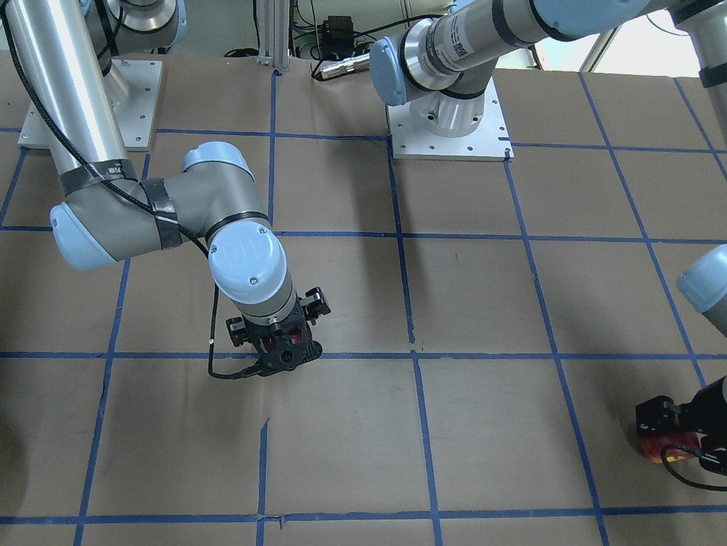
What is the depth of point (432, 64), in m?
0.840
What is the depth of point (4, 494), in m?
0.734
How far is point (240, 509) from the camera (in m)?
0.738
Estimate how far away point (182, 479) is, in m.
0.753
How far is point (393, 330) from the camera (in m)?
0.887
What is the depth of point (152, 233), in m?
0.567
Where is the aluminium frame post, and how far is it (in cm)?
(273, 14), 108.7 cm
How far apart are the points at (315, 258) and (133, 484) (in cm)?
46.3
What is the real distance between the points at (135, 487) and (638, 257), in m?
0.952
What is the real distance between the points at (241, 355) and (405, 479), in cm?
31.1
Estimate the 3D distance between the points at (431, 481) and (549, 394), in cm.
24.3
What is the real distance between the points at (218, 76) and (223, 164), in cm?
66.8
